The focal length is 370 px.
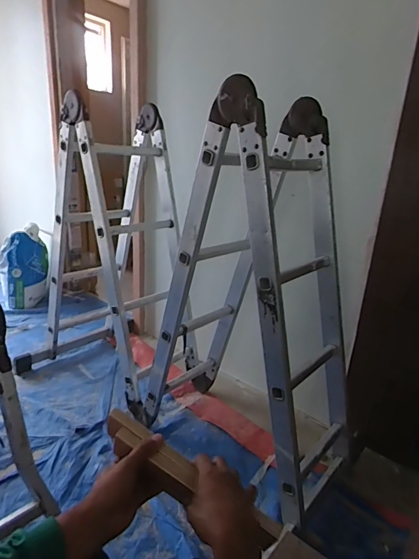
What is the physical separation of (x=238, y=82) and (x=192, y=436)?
3.741 feet

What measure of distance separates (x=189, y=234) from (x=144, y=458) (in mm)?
605

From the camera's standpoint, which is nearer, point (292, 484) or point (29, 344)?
point (292, 484)

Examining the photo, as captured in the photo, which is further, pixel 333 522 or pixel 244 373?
pixel 244 373

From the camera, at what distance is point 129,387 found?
1.375 metres

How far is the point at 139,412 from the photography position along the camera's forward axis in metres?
1.363

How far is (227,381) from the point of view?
1.702m

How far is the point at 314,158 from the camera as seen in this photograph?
1.066 meters

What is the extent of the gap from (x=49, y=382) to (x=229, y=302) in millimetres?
885

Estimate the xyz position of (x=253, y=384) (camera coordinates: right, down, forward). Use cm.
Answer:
(18.4, 44.3, 156.5)

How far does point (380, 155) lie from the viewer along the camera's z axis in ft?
3.921

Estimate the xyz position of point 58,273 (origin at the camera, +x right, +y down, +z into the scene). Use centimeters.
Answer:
(-62.7, -2.3, 156.9)

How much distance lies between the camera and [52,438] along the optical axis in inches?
50.33

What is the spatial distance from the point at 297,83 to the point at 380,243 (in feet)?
2.506

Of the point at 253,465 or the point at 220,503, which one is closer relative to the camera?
the point at 220,503

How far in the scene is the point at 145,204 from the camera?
71.49 inches

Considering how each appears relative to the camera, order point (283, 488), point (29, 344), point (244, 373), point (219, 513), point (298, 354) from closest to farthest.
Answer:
point (219, 513), point (283, 488), point (298, 354), point (244, 373), point (29, 344)

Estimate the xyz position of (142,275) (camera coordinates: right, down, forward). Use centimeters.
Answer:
(-34.2, -1.7, 193.0)

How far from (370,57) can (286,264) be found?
0.770 m

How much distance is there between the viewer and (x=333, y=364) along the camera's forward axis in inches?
44.28

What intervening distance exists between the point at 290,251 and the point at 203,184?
18.17 inches

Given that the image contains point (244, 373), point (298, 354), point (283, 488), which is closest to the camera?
point (283, 488)

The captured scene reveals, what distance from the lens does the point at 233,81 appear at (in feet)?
2.753
